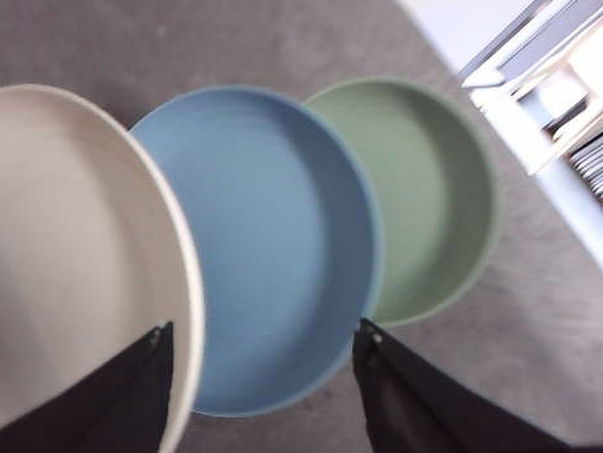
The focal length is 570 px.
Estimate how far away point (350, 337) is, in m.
0.31
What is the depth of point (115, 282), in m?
0.27
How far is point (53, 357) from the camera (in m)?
0.29
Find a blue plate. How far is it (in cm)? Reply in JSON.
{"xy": [274, 194], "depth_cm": 36.4}
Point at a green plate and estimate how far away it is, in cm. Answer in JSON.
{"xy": [423, 154], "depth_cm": 45.8}
